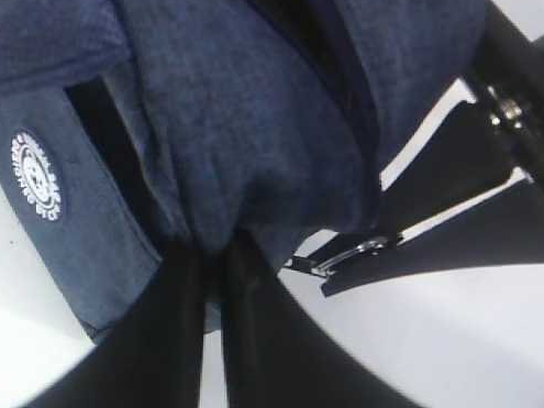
Tell me how to nudge the arm so it's aiming right at the white emblem. Use centimetres.
left: 4.9 centimeters and up: 1.0 centimeters

How far in front of the end effector tip, along its axis, is the white emblem in centimetres?
roughly 3.3 centimeters

